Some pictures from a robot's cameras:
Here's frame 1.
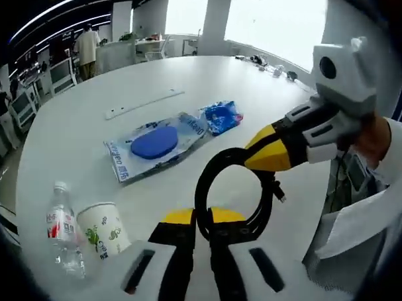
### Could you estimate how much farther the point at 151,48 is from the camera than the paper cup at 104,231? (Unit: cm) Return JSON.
{"value_cm": 234.4}

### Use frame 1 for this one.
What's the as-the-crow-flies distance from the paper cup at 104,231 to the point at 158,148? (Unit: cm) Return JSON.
{"value_cm": 18.8}

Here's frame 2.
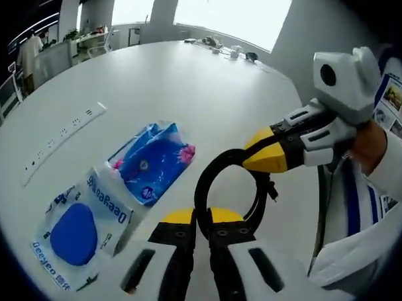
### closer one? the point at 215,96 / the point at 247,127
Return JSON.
{"value": "point at 247,127"}

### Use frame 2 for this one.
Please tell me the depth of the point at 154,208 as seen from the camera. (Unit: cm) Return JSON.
{"value_cm": 17.6}

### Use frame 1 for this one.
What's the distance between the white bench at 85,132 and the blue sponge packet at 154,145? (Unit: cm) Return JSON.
{"value_cm": 23.5}

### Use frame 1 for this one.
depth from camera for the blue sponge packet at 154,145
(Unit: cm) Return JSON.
{"value_cm": 27.5}

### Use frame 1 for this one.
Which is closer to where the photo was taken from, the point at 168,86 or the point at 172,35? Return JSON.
{"value": "point at 168,86"}

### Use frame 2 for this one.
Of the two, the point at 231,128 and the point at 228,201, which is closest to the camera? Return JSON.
{"value": "point at 228,201"}

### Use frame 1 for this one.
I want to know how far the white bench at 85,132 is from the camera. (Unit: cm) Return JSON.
{"value_cm": 29.2}

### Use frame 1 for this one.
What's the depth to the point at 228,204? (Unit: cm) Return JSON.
{"value_cm": 22.3}

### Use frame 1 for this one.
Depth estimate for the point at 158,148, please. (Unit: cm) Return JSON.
{"value_cm": 27.2}

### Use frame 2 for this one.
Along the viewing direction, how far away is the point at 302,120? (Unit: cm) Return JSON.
{"value_cm": 12.5}

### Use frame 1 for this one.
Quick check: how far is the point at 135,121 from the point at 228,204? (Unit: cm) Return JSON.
{"value_cm": 30.8}

